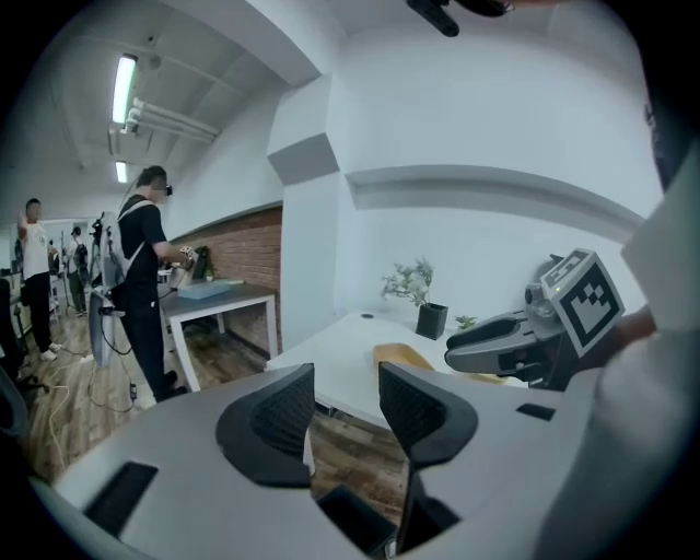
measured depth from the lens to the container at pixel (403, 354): 45 centimetres.
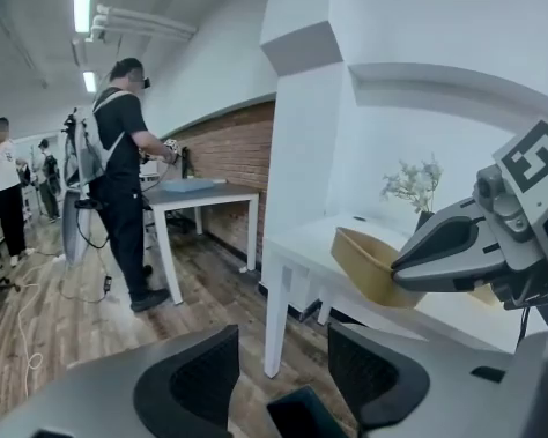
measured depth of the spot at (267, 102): 125 centimetres.
